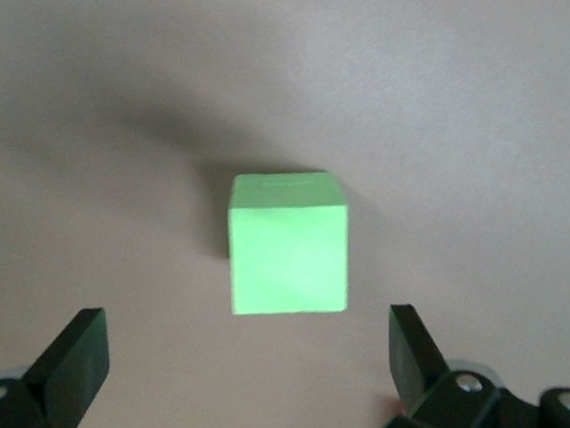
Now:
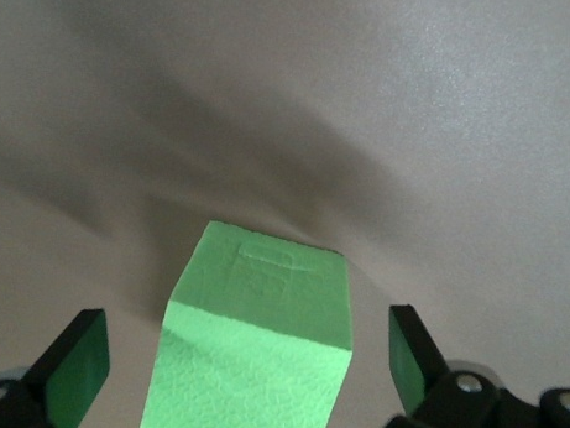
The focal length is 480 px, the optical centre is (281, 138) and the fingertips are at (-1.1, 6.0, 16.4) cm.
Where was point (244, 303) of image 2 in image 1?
[274, 201]
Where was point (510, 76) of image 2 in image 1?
[420, 55]
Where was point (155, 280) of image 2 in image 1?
[207, 218]
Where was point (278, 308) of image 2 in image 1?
[297, 201]
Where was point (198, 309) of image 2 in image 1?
[248, 208]
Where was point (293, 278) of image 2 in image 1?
[300, 187]
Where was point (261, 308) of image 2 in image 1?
[285, 200]
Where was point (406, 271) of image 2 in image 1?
[379, 177]
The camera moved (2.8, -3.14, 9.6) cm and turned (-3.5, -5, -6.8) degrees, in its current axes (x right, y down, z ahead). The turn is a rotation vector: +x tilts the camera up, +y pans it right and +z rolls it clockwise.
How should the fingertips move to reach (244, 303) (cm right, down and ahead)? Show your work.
Match in image 1: (274, 201)
Lens distortion: small
Without the rotation = (274, 201) rotated by (3.5, 5, 6.8) degrees = (310, 173)
Disparity in y = 173 − 303 = -130 px
Pixels from centre = 173 − 138 = 35 px
Depth = (focal length × move down − pixels from centre × move ahead) ÷ disparity = (480 × (-3.14) − 35 × 9.6) ÷ (-130) = (-1507.2 − 336) ÷ (-130) = -1843.2 ÷ (-130) = 14.2 cm
Right of the camera = (x − centre x) × depth ÷ focal length = (244 − 281) × 14.2 ÷ 480 = -1.1 cm
Down from the camera = (y − centre y) × depth ÷ focal length = (303 − 138) × 14.2 ÷ 480 = 4.9 cm
From the fingertips = (right, down, depth) − fingertips = (-1.1, 4.9, 14.2) − (-1.1, 6.0, 16.4) = (0.0, -1.1, -2.2) cm
Would closing now pinch that exact spot? maybe
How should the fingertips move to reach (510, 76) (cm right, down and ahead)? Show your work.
Match in image 1: (420, 55)
Lens distortion: small
Without the rotation = (420, 55) rotated by (3.5, 5, 6.8) degrees = (480, 42)
Disparity in y = 42 − 76 = -34 px
Pixels from centre = 42 − 138 = -96 px
Depth = (focal length × move down − pixels from centre × move ahead) ÷ disparity = (480 × (-3.14) − (-96) × 9.6) ÷ (-34) = (-1507.2 − (-921.6)) ÷ (-34) = -585.6 ÷ (-34) = 17.2 cm
Right of the camera = (x − centre x) × depth ÷ focal length = (510 − 281) × 17.2 ÷ 480 = 8.2 cm
Down from the camera = (y − centre y) × depth ÷ focal length = (76 − 138) × 17.2 ÷ 480 = -2.2 cm
From the fingertips = (right, down, depth) − fingertips = (8.2, -2.2, 17.2) − (-1.1, 6.0, 16.4) = (9.3, -8.2, 0.8) cm
Would closing now pinch that exact spot? no
